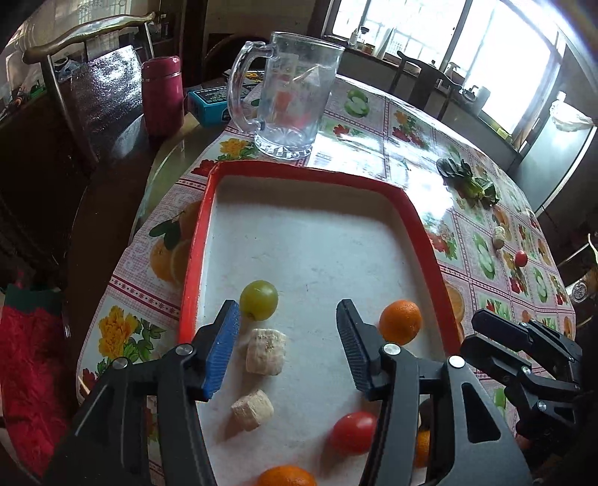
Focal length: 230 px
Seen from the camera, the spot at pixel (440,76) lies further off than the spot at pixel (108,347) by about 76.6 centimeters.
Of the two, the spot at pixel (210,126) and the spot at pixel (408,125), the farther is the spot at pixel (408,125).
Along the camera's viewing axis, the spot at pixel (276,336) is 13.1 centimeters out.
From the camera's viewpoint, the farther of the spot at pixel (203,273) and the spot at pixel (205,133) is the spot at pixel (205,133).
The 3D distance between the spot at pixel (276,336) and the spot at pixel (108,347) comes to 12.8 centimeters.
